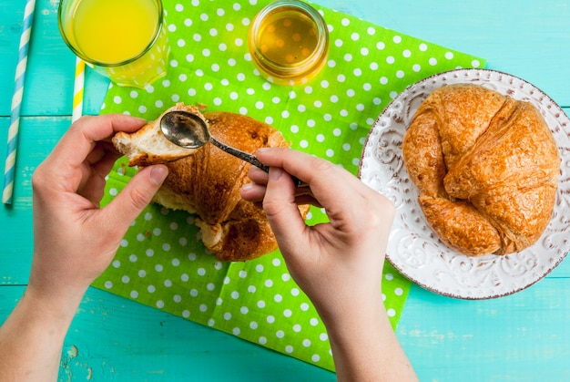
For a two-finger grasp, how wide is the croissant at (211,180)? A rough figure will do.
10 cm
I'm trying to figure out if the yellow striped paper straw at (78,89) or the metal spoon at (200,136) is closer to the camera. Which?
The metal spoon
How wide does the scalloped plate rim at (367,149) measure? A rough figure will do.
17 cm
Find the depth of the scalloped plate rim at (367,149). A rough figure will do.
60 cm
